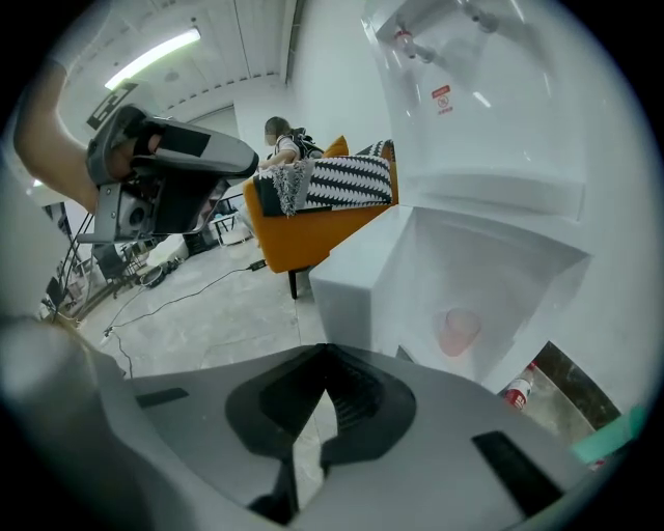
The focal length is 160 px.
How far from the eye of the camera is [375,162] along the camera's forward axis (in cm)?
53.6

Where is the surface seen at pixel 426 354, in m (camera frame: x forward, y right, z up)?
(0.330, 0.247, -0.221)

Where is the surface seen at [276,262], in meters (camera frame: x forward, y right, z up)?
(0.637, -0.224, 0.019)

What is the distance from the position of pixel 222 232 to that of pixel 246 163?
294.2 cm

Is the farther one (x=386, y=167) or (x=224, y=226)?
(x=224, y=226)

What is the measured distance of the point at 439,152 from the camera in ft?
0.579

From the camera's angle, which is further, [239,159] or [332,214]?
[332,214]

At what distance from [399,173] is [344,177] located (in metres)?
0.325

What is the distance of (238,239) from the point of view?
2.152 meters

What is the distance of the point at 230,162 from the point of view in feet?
0.308

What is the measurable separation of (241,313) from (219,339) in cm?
16.4

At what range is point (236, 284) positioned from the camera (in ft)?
3.167

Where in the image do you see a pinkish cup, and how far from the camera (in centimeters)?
[459,330], 25.0 centimeters

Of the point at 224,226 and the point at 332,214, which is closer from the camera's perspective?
the point at 332,214

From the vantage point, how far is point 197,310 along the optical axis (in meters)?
0.751

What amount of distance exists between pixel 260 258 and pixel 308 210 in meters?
0.978

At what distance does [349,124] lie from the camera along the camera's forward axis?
0.844 metres

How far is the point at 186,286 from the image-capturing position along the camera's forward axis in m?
1.086
